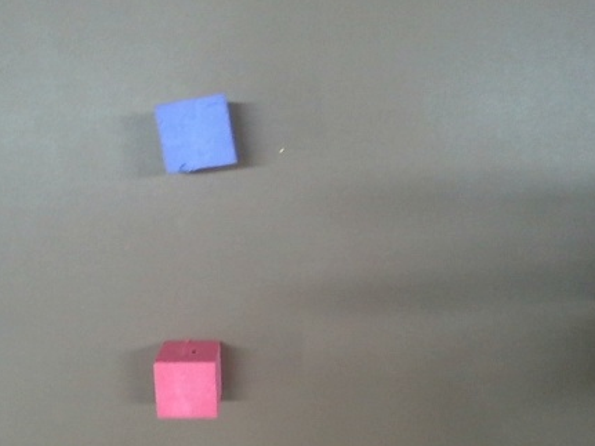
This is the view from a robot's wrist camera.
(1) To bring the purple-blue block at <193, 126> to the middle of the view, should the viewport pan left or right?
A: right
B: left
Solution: B: left
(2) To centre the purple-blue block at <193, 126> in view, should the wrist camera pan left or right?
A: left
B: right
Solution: A: left
